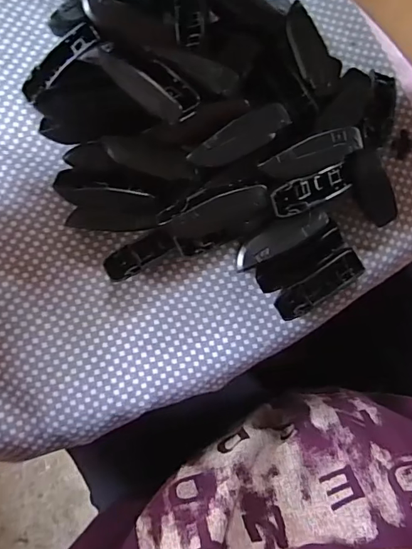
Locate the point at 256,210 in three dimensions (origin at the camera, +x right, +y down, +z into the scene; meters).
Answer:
(0.027, -0.034, 0.230)

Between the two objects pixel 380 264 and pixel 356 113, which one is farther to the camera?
pixel 380 264

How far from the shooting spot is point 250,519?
263 millimetres

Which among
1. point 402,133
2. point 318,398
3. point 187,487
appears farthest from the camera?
point 318,398

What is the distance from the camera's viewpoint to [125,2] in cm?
22.8

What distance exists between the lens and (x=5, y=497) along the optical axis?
1080mm

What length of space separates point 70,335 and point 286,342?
124 mm

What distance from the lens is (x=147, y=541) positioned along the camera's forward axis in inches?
10.12

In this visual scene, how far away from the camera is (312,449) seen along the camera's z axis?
304mm

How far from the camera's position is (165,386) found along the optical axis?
10.64 inches

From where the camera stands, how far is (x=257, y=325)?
0.877 ft

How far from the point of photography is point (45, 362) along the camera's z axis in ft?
0.87

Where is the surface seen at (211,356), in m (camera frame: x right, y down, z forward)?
(0.004, 0.045, 0.269)

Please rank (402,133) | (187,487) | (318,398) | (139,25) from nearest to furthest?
(139,25) < (402,133) < (187,487) < (318,398)

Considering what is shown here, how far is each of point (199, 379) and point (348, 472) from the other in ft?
0.34

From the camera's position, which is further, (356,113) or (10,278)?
(10,278)

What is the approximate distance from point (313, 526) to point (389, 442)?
62 millimetres

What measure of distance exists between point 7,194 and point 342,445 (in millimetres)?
252

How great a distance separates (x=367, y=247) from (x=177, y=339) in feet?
0.41

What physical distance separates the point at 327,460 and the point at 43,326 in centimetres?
18.9

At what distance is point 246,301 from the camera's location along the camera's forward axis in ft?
0.88

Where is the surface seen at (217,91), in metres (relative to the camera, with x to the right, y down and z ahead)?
(0.006, -0.090, 0.210)

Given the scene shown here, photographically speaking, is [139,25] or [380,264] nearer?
[139,25]
